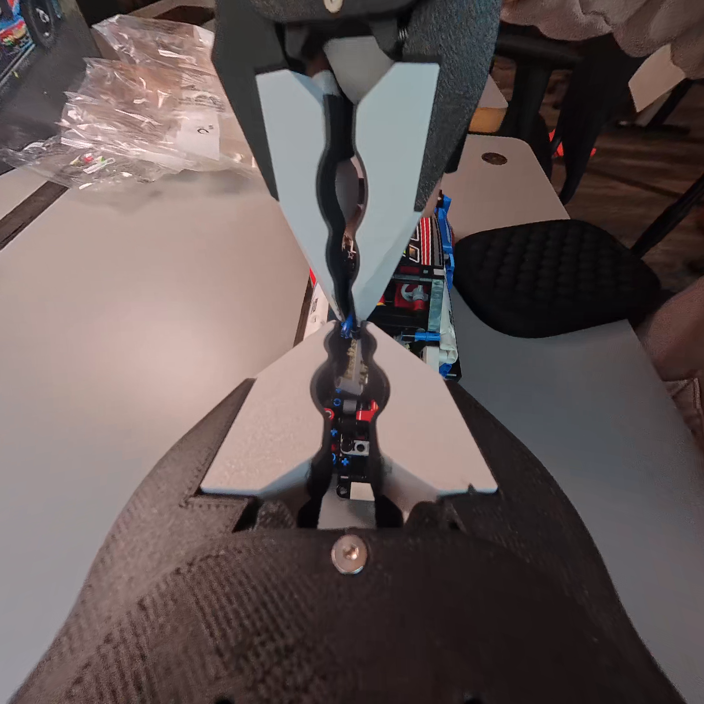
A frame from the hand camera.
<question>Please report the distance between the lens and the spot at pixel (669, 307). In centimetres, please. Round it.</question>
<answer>25 centimetres</answer>
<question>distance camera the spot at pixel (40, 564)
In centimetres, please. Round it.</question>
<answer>15 centimetres</answer>
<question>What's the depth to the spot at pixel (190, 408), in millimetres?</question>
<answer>203 millimetres</answer>
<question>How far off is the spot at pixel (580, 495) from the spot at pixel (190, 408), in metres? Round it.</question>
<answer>0.26 metres</answer>
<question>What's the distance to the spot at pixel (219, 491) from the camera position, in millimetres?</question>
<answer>64 millimetres</answer>
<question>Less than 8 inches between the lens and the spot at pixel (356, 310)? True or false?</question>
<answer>true</answer>
